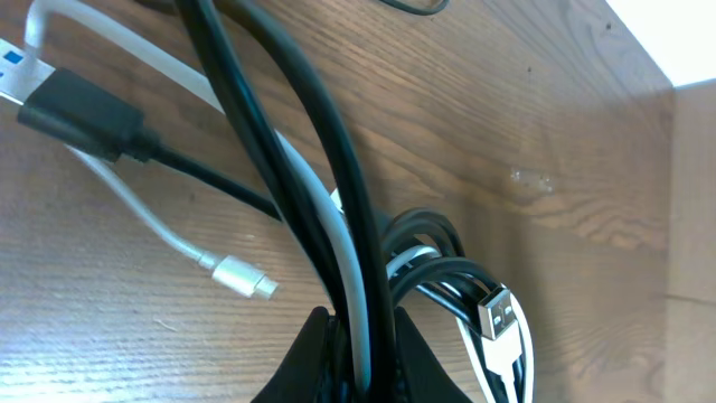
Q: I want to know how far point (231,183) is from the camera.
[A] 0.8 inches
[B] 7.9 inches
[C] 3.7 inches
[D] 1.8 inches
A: [B]
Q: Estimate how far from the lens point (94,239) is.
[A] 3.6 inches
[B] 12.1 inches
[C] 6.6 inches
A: [C]
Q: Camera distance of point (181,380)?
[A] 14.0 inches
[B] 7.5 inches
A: [B]
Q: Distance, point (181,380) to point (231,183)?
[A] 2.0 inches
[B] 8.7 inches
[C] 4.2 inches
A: [C]
